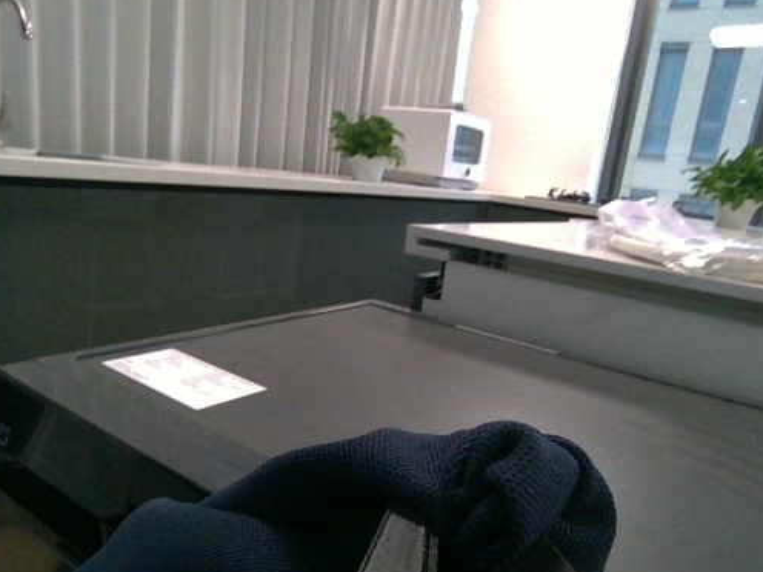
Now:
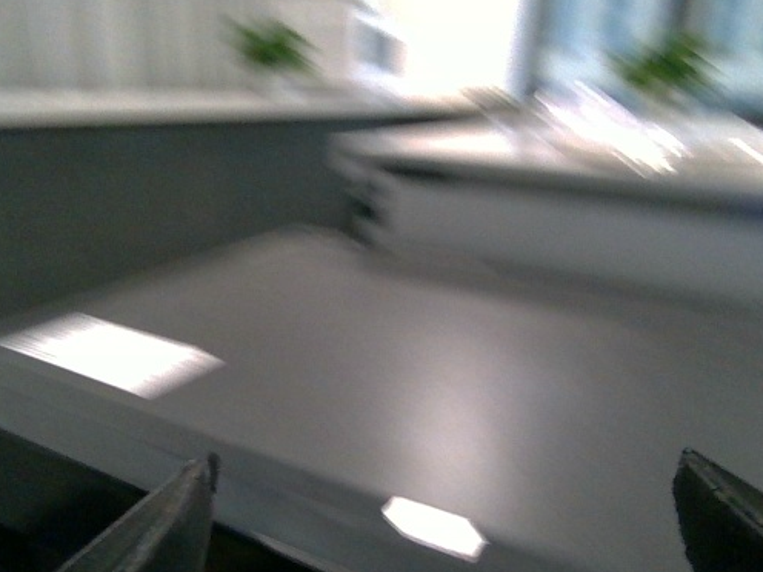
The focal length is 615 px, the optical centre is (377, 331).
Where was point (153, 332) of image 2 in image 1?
[222, 361]
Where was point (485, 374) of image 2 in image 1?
hidden
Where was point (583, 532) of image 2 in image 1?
hidden
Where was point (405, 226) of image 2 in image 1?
[463, 298]
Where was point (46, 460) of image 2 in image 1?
[119, 447]
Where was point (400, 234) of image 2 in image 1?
[458, 304]
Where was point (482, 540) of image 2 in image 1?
hidden
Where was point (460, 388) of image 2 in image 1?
hidden
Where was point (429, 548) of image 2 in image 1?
hidden
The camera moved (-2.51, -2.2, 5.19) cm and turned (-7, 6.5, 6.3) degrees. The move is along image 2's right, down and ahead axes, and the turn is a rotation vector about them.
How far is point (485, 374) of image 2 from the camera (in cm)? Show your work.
Match in image 1: hidden, so can't triangulate
Depth by eye ≈ 47.5 cm
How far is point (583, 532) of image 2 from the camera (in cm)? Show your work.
Match in image 1: hidden, so can't triangulate
Depth by eye ≈ 30.2 cm
